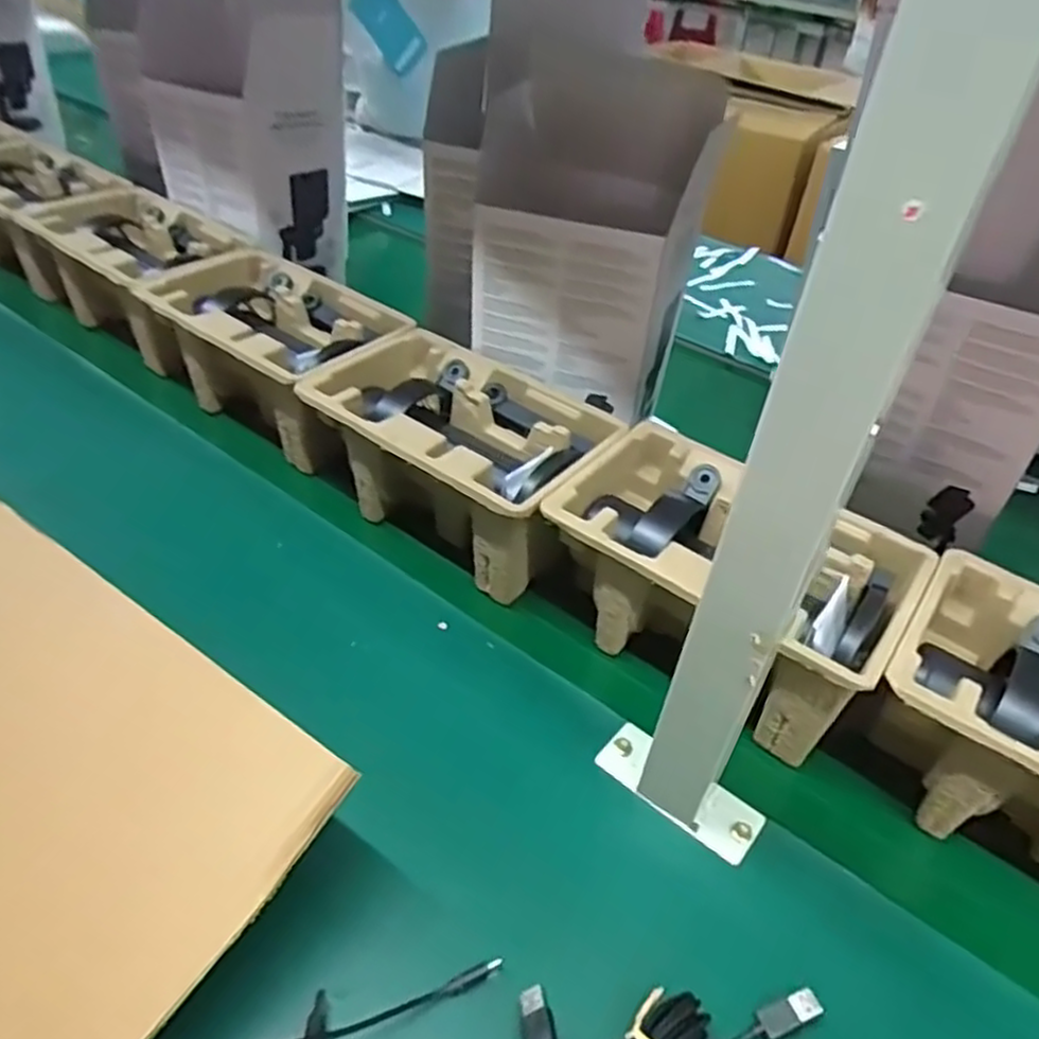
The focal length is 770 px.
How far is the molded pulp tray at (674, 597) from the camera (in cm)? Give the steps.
Edges: (543, 499), (885, 669)
Actual size ≈ 26.7 cm
Size in the image = sqrt((885 - 543)^2 + (669 - 499)^2) = 382 px
Depth = focal length * actual size / size in the image = 770 * 26.7 / 382 = 53.8 cm
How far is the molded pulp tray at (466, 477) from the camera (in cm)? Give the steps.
Edges: (296, 390), (557, 538)
Actual size ≈ 24.4 cm
Size in the image = sqrt((557 - 296)^2 + (538 - 390)^2) = 300 px
Depth = focal length * actual size / size in the image = 770 * 24.4 / 300 = 62.6 cm
